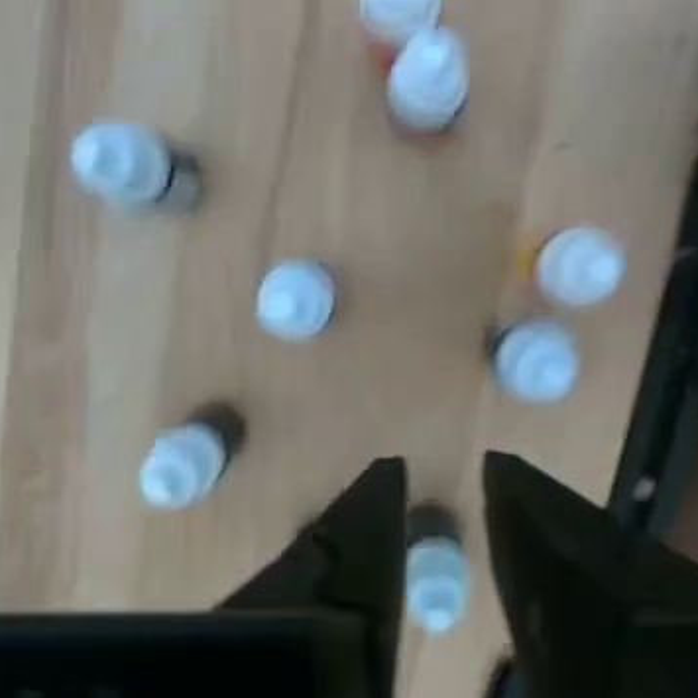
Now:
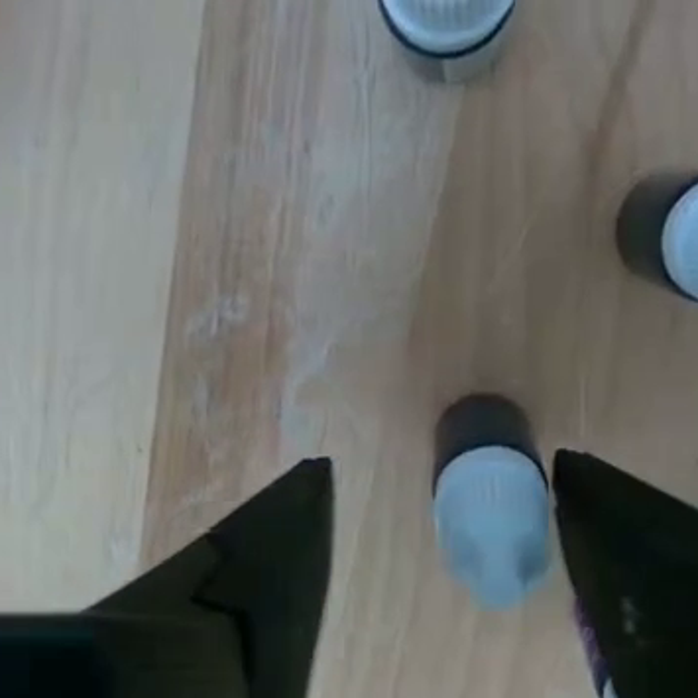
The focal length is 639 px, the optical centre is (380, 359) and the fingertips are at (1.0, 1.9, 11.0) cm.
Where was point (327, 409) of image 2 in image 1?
[116, 415]
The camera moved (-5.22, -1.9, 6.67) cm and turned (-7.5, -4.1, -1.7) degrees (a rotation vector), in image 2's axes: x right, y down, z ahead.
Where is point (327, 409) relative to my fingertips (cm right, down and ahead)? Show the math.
Same point in image 1: (116, 415)
Lens distortion: small
Corrected for the turn = (116, 415) rotated by (7.5, 4.1, 1.7) degrees = (168, 324)
Parallax in x = 168 - 327 = -159 px
Pixels from centre = 168 - 380 = -212 px
Depth = (focal length * move right - pixels from centre * move ahead) / parallax = (639 * (-5.22) - (-212) * 6.67) / (-159) = (-3335.58 - (-1414.04)) / (-159) = -1921.54 / (-159) = 12.1 cm
Right of the camera = (x - centre x) * depth / focal length = (327 - 380) * 12.1 / 639 = -1.0 cm
Down from the camera = (y - centre y) * depth / focal length = (409 - 359) * 12.1 / 639 = 0.9 cm
From the fingertips = (right, down, depth) - fingertips = (-1.0, 0.9, 12.1) - (1.0, 1.9, 11.0) = (-2.0, -1.0, 1.1) cm
Between the fingers? maybe
